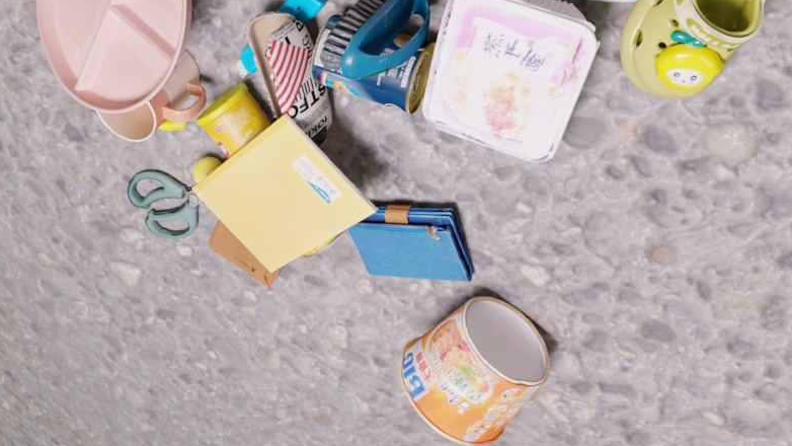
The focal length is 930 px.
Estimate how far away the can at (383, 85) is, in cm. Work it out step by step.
Endpoints: (316, 45), (426, 80)
Actual size ≈ 11.7 cm
Apparent size = √((426 - 316)² + (80 - 45)²) = 115 px
Distance from the camera = focal length × actual size / apparent size = 930 × 11.7 / 115 = 94.6 cm
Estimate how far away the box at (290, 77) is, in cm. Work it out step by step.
Endpoints: (273, 11), (313, 141)
Actual size ≈ 14.8 cm
Apparent size = √((313 - 273)² + (141 - 11)²) = 136 px
Distance from the camera = focal length × actual size / apparent size = 930 × 14.8 / 136 = 101.2 cm
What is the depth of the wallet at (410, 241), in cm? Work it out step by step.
Endpoints: (350, 236), (466, 242)
Actual size ≈ 13.5 cm
Apparent size = √((466 - 350)² + (242 - 236)²) = 116 px
Distance from the camera = focal length × actual size / apparent size = 930 × 13.5 / 116 = 108.2 cm
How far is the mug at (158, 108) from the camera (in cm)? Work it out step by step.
Endpoints: (107, 128), (197, 66)
Actual size ≈ 12.9 cm
Apparent size = √((197 - 107)² + (128 - 66)²) = 109 px
Distance from the camera = focal length × actual size / apparent size = 930 × 12.9 / 109 = 110.1 cm
